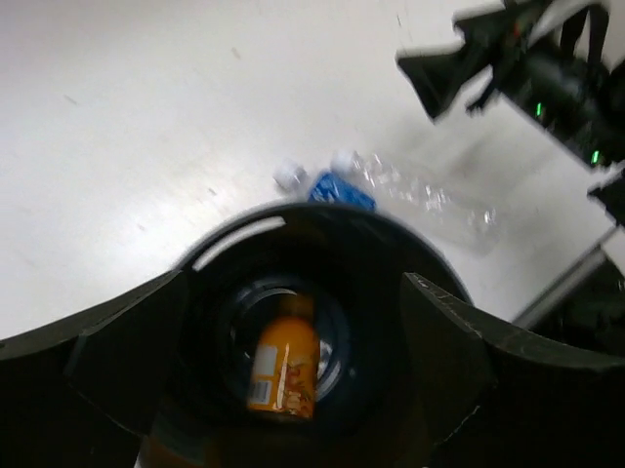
<question>From the orange bottle at pixel [283, 369], how far is the surface at [597, 224]?</question>
<answer>18.7 inches</answer>
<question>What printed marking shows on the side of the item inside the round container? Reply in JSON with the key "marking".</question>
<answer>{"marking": "barcode"}</answer>
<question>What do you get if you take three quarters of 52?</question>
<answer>Three quarters of 52 is 39.</answer>
<question>Less than 8 inches from the camera: is that where the surface at [100, 248] is?</question>
<answer>no</answer>
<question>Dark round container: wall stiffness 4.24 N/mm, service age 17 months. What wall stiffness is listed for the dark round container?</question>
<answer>4.24 N/mm</answer>
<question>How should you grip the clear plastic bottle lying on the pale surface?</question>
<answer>Gently, so it isn't crushed.</answer>
<question>does the camera sit more than 33 inches from the surface at [369, 42]</question>
<answer>no</answer>
<question>Say the depth of the orange bottle at pixel [283, 369].</question>
<answer>13.2 inches</answer>
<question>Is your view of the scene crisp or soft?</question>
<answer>The view is rather soft and blurry, especially away from the centre.</answer>
